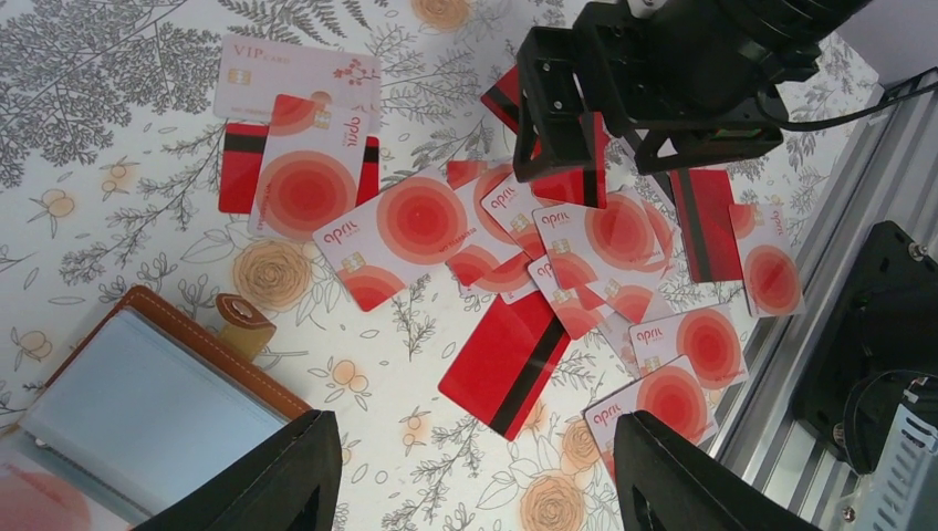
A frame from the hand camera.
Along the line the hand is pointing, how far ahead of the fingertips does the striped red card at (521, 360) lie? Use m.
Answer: 0.162 m.
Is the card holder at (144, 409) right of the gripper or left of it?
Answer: Left.
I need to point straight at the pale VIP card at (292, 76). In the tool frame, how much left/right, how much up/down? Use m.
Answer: Left 0.111 m, up 0.053 m.
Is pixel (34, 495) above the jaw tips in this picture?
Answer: No.
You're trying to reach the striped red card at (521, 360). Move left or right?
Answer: Right.
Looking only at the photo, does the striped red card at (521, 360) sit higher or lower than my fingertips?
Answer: Higher.
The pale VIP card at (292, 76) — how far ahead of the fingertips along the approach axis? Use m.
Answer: 0.231 m.
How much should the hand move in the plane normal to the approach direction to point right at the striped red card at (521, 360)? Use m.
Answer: Right 0.026 m, down 0.100 m.
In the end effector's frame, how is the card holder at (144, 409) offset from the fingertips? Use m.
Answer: Left 0.146 m, down 0.074 m, forward 0.087 m.
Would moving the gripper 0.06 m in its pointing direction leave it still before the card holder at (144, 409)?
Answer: Yes.
